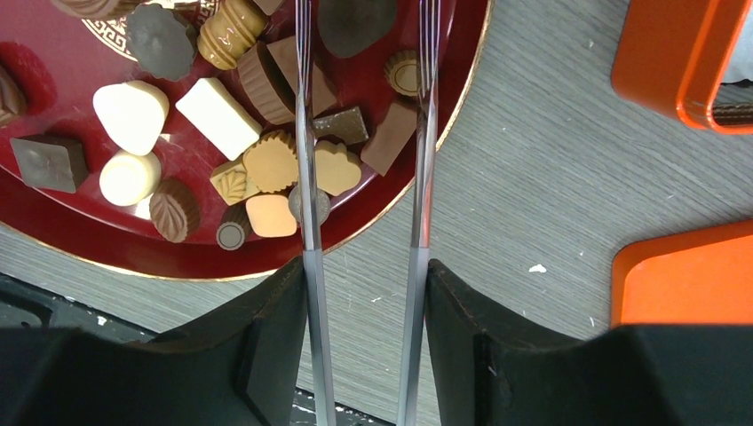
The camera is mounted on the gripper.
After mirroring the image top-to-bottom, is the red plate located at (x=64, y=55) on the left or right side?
left
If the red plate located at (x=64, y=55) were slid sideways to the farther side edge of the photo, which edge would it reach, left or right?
right
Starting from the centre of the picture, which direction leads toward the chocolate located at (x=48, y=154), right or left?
left
